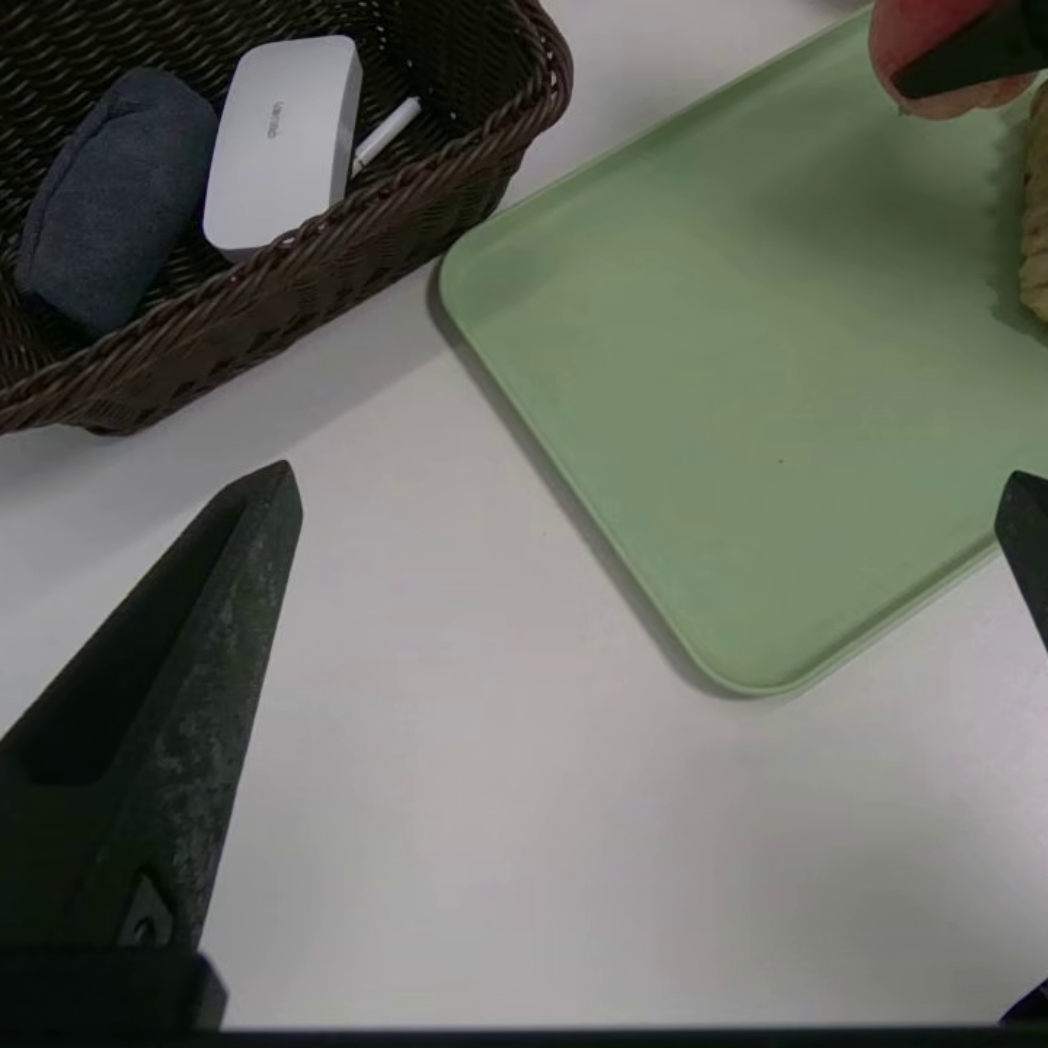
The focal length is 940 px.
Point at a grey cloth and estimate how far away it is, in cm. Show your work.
Location: (120, 194)
Edge pixels: (51, 310), (187, 86)
Size in the image = √((187 - 51)² + (310 - 86)²) = 262 px
True size ≈ 12.5 cm
Depth = focal length × true size / size in the image = 940 × 12.5 / 262 = 44.8 cm
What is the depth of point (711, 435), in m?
0.434
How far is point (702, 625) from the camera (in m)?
0.407
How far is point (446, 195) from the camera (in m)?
0.390
